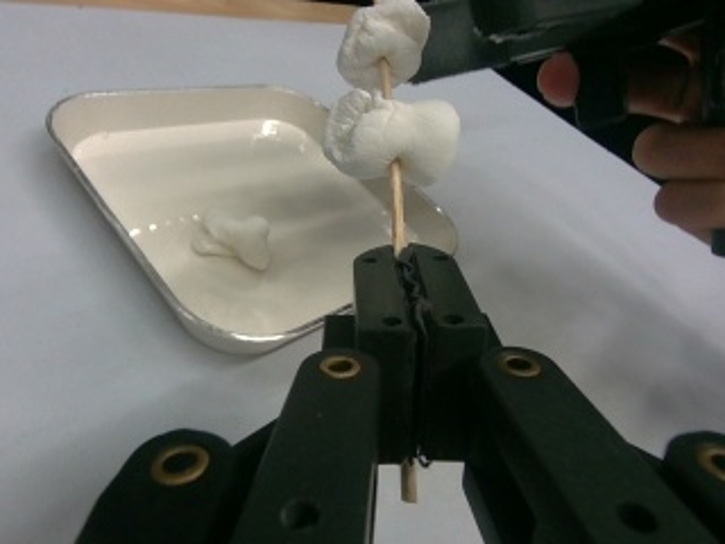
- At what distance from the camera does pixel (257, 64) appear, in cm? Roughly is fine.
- 34 centimetres
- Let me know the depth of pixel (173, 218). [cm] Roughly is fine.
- 21 centimetres
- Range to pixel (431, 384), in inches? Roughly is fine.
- 3 inches
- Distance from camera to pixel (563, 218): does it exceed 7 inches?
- yep
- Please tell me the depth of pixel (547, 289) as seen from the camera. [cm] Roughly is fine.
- 28 centimetres
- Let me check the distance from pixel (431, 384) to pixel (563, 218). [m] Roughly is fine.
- 0.31 metres
